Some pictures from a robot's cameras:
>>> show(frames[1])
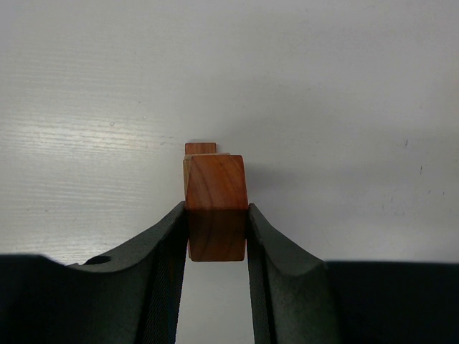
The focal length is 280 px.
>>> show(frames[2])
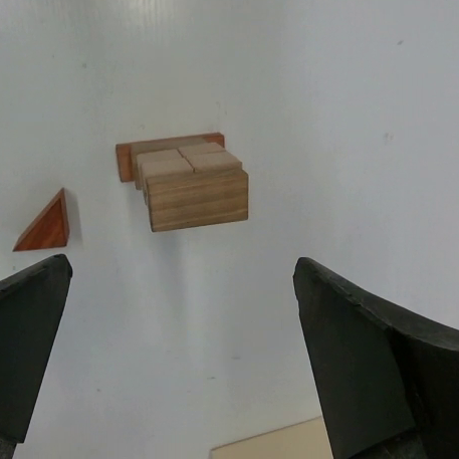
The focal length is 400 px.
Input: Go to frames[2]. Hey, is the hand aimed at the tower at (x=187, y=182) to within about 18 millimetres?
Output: no
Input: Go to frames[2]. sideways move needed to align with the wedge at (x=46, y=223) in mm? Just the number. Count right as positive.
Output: -112
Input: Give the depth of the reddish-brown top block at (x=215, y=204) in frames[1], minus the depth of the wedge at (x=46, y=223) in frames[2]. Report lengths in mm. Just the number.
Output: -170
